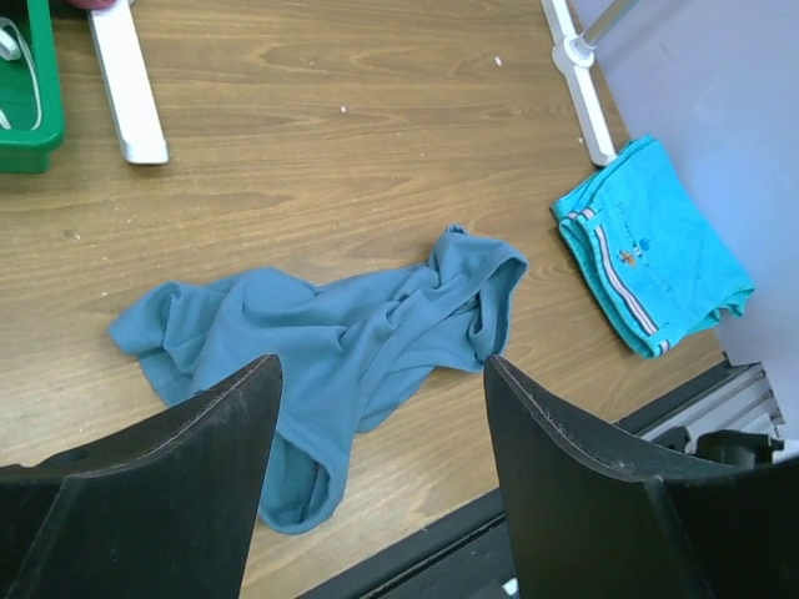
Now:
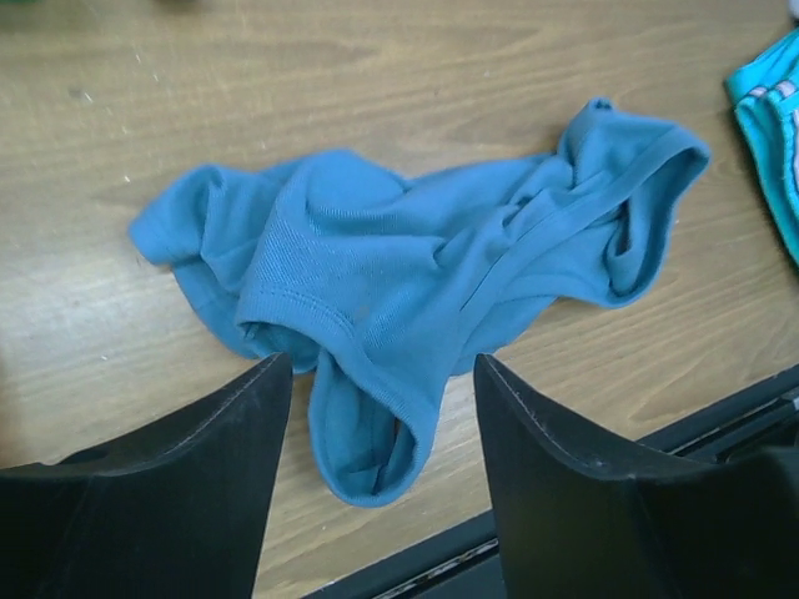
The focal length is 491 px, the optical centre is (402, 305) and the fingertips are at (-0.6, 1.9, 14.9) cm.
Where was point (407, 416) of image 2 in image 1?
[323, 459]
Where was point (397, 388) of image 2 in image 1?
[315, 440]
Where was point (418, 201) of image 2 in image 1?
[326, 301]
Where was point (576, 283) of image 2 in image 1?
[448, 356]
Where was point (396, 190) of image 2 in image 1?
[309, 294]
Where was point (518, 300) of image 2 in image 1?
[404, 370]
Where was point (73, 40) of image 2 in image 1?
[68, 197]
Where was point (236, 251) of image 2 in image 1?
[190, 342]
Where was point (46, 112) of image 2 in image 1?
[45, 248]
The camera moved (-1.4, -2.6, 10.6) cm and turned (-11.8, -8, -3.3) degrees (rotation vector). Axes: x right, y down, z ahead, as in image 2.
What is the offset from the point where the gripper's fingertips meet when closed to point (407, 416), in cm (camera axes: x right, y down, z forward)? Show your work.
In image 1: (323, 459)
Lens distortion: small
Without the rotation = (323, 459) rotated by (11.8, 8, 3.3) degrees = (389, 349)
Disparity in y = 349 − 416 = -67 px
Pixels from centre = 349 − 305 = 44 px
Depth = (focal length × move down − pixels from centre × move ahead) ÷ disparity = (491 × (-2.6) − 44 × 10.6) ÷ (-67) = (-1276.6 − 466.4) ÷ (-67) = -1743 ÷ (-67) = 26.0 cm
Right of the camera = (x − centre x) × depth ÷ focal length = (407 − 402) × 26.0 ÷ 491 = 0.3 cm
Down from the camera = (y − centre y) × depth ÷ focal length = (416 − 305) × 26.0 ÷ 491 = 5.9 cm
Offset = (right, down, depth) − fingertips = (0.3, 5.9, 26.0) − (-0.6, 1.9, 14.9) = (0.9, 4.0, 11.1) cm
Would the fingertips close on that exact spot? no
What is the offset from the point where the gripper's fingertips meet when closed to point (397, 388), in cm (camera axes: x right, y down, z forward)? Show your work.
In image 1: (315, 440)
Lens distortion: small
Without the rotation = (315, 440) rotated by (11.8, 8, 3.3) degrees = (382, 331)
Disparity in y = 331 − 388 = -57 px
Pixels from centre = 331 − 305 = 26 px
Depth = (focal length × move down − pixels from centre × move ahead) ÷ disparity = (491 × (-2.6) − 26 × 10.6) ÷ (-57) = (-1276.6 − 275.6) ÷ (-57) = -1552.2 ÷ (-57) = 27.2 cm
Right of the camera = (x − centre x) × depth ÷ focal length = (397 − 402) × 27.2 ÷ 491 = -0.3 cm
Down from the camera = (y − centre y) × depth ÷ focal length = (388 − 305) × 27.2 ÷ 491 = 4.6 cm
Offset = (right, down, depth) − fingertips = (-0.3, 4.6, 27.2) − (-0.6, 1.9, 14.9) = (0.3, 2.7, 12.3) cm
Would the fingertips close on that exact spot? no
